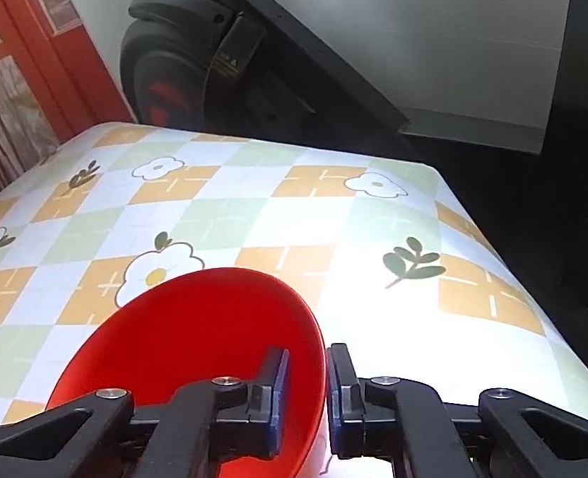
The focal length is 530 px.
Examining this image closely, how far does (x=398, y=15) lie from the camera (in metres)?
0.860

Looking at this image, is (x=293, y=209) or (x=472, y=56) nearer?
(x=293, y=209)

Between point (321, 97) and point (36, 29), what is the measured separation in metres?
0.417

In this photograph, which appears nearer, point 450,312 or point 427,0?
point 450,312

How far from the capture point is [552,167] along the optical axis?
18.53 inches

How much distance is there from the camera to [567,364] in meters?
0.224

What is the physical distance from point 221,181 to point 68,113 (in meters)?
0.420

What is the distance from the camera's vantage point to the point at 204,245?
1.161 ft

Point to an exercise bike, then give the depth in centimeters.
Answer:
(215, 49), 69.6 centimeters

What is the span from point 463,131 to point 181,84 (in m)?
0.466

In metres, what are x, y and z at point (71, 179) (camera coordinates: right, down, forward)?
(-0.226, -0.060, 0.499)

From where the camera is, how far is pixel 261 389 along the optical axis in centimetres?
10.6

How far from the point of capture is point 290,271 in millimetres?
311

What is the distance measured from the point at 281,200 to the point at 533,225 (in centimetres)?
30.7

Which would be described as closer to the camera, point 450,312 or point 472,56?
point 450,312

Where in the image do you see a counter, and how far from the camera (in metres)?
(259,219), 0.363 metres

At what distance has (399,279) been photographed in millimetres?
282

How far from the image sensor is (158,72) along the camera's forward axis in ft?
2.717

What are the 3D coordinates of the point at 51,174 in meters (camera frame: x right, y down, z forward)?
(-0.263, -0.069, 0.528)
